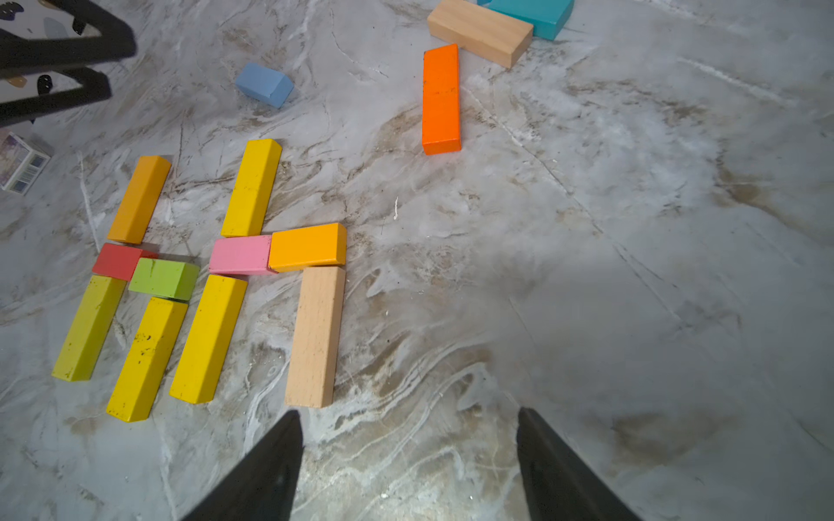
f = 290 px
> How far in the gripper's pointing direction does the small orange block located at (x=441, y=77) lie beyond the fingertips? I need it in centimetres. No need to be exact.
21 centimetres
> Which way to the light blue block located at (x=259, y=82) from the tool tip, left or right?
left
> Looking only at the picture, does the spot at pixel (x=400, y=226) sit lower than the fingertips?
no
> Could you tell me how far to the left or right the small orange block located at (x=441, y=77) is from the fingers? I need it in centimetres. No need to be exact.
right: 2 centimetres
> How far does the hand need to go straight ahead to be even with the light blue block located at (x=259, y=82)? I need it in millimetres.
277 millimetres
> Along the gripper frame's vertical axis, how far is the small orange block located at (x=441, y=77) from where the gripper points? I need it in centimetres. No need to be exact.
up: 10 centimetres
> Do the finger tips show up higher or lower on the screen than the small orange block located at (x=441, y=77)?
lower
